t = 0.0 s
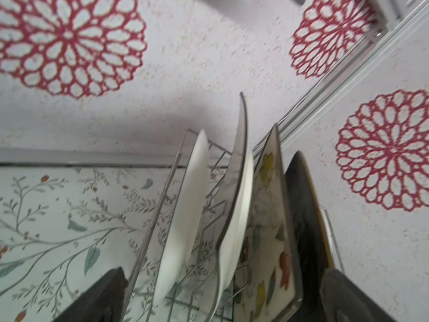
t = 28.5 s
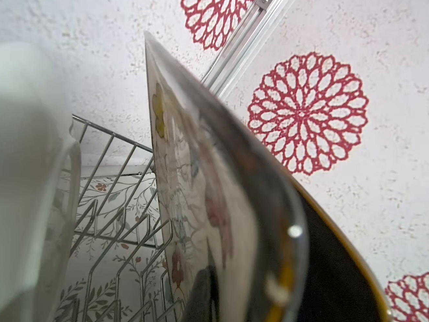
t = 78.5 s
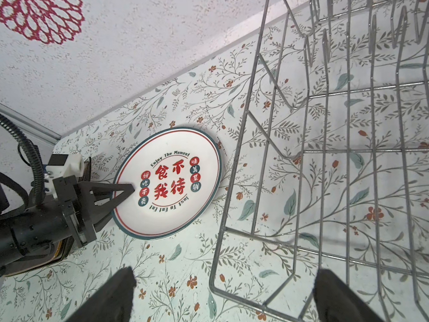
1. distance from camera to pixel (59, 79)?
Roughly 612 millimeters from the viewpoint.
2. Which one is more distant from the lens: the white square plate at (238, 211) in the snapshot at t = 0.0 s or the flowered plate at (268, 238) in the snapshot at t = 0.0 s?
The flowered plate sits farther back.
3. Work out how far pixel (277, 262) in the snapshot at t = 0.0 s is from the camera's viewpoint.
Maybe 206 millimeters.
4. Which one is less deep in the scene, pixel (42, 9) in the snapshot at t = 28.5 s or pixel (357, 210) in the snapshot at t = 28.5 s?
Pixel (42, 9) in the snapshot at t = 28.5 s is in front.
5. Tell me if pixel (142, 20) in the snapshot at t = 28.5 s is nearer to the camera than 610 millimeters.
Yes
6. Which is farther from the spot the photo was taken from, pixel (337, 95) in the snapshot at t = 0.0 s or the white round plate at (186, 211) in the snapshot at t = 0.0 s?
Pixel (337, 95) in the snapshot at t = 0.0 s is the more distant one.
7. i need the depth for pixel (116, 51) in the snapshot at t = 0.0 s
Close to 283 millimeters.
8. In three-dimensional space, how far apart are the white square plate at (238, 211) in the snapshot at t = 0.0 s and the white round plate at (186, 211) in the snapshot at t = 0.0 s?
They're about 59 millimeters apart.
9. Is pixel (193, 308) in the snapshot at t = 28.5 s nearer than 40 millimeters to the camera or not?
No
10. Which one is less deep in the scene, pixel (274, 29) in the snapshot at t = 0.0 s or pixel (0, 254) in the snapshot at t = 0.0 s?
Pretty sure it's pixel (0, 254) in the snapshot at t = 0.0 s.
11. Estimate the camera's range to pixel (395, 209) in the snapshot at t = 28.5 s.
Pixel (395, 209) in the snapshot at t = 28.5 s sits about 333 millimeters away.
